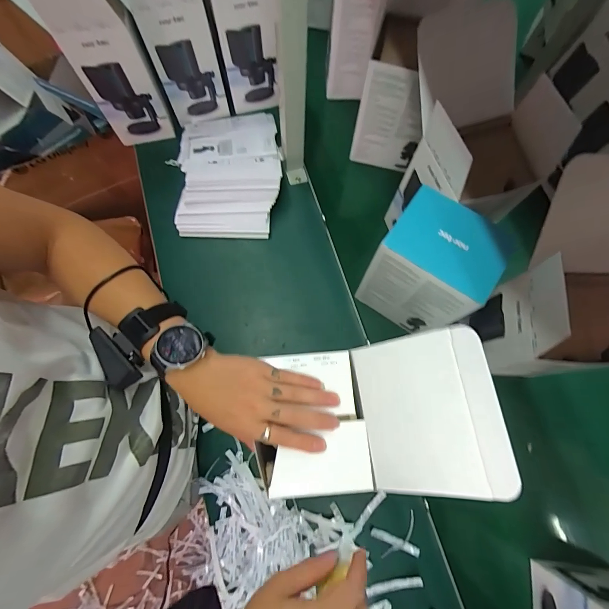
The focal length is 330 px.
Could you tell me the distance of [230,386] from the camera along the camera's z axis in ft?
1.108

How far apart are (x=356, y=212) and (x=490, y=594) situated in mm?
894

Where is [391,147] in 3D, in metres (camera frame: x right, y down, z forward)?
(0.180, -0.322, 0.679)

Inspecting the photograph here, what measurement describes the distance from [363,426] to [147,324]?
10.04 inches

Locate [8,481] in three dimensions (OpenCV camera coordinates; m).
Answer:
(-0.209, 0.125, 0.234)

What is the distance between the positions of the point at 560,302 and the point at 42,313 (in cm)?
57.5

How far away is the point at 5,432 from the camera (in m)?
0.231

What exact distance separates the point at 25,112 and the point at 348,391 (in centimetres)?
110.1

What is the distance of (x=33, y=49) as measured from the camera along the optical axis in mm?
1300

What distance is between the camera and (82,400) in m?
0.311

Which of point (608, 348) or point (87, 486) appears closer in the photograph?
point (87, 486)

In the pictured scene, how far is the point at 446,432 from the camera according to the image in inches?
12.15

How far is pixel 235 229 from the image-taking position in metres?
0.666

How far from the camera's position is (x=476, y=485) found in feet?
0.926

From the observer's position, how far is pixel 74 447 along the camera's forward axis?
29.0 cm

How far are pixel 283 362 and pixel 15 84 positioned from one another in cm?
109.1

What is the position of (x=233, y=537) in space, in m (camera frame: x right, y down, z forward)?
(-0.113, 0.369, 0.523)

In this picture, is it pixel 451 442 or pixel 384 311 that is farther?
pixel 384 311

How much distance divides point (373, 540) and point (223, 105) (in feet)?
2.908

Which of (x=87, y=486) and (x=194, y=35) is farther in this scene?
(x=194, y=35)

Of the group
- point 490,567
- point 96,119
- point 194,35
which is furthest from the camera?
point 96,119

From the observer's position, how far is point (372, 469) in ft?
1.148

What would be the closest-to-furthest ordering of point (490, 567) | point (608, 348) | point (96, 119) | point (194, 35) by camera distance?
point (608, 348), point (194, 35), point (490, 567), point (96, 119)
